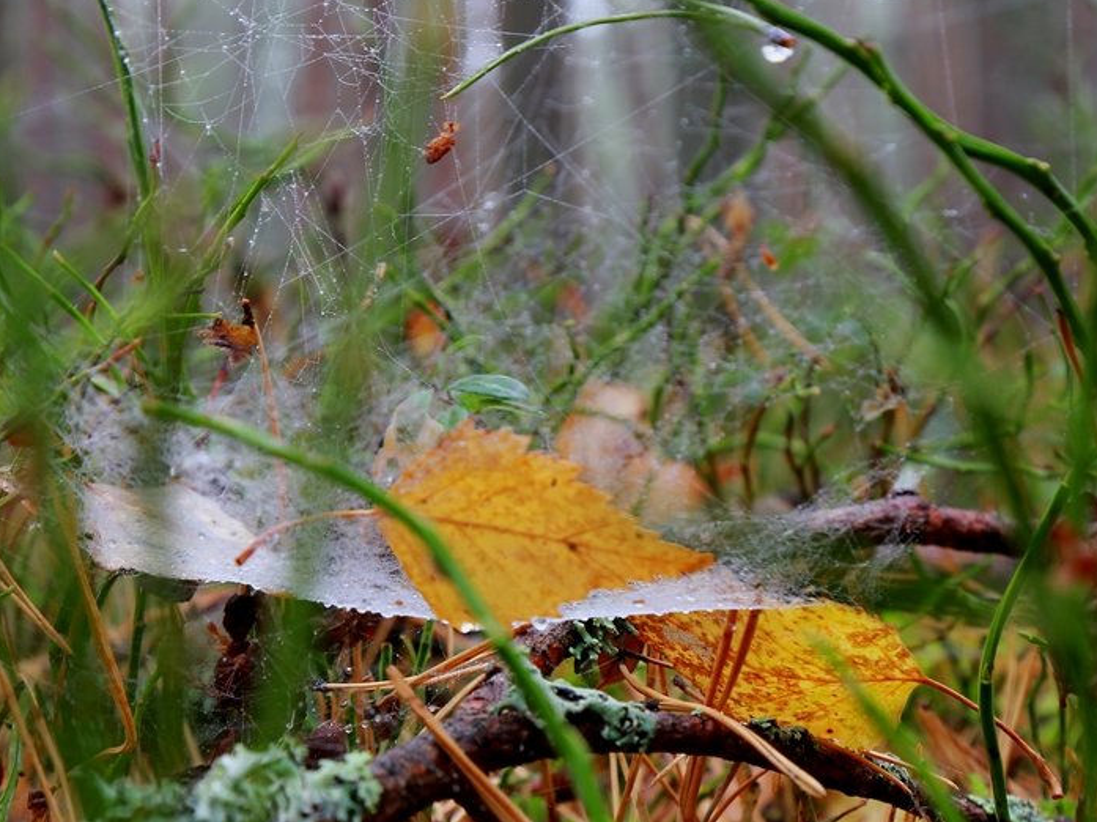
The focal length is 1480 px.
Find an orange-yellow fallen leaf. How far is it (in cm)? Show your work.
Pixel: (520, 529)
Edges: (395, 492), (707, 562)
Span in pixels = sqrt((707 - 395)**2 + (562 - 492)**2) = 320 px
Real span ~ 4.1 cm
Depth = focal length * real span / span in pixels = 1480 * 4.1 / 320 = 19.0 cm
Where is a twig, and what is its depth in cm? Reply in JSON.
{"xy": [405, 791], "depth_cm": 16.3}
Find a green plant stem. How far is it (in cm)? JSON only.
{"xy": [962, 167], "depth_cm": 16.2}
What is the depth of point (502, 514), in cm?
19.1
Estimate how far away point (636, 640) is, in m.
0.219
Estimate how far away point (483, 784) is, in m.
0.167
